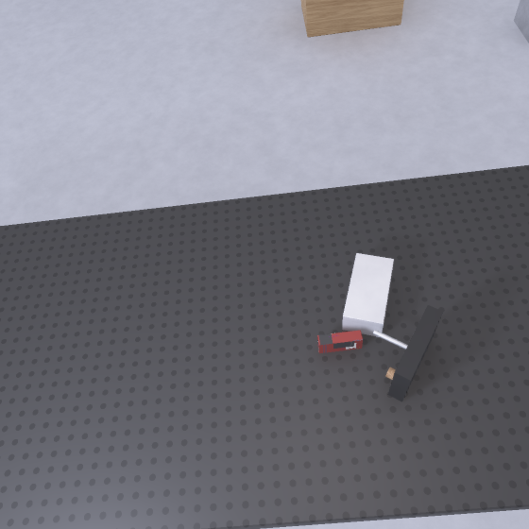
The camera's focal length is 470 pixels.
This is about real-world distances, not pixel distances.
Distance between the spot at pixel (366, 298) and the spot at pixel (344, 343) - 7.9 centimetres
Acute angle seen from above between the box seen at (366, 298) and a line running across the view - 74°
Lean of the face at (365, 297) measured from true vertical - 90°
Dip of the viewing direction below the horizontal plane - 55°
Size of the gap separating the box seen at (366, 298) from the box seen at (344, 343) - 0.9 centimetres
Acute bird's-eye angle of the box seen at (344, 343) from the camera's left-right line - 5°
